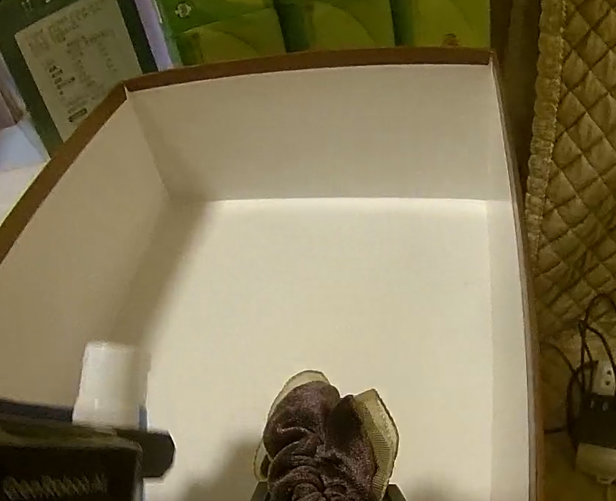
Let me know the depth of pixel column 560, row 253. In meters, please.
Approx. 0.555 m.
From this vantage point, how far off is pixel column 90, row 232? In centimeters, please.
Approx. 32.8 cm.
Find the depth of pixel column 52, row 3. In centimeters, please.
Approx. 39.4 cm.
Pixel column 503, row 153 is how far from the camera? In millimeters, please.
Approx. 252 mm.
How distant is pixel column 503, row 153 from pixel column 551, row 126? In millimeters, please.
Approx. 273 mm.
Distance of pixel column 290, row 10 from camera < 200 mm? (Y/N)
N.
